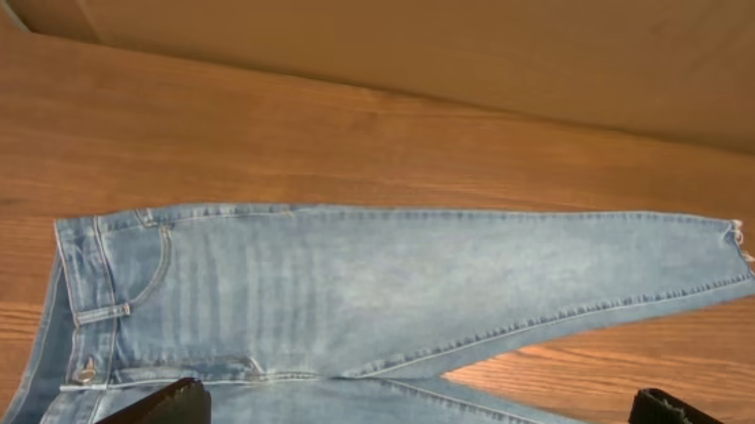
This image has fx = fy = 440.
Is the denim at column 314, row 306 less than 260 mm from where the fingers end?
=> No.
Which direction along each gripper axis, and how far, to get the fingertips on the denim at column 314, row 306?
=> Left 128 mm, down 220 mm, forward 366 mm.
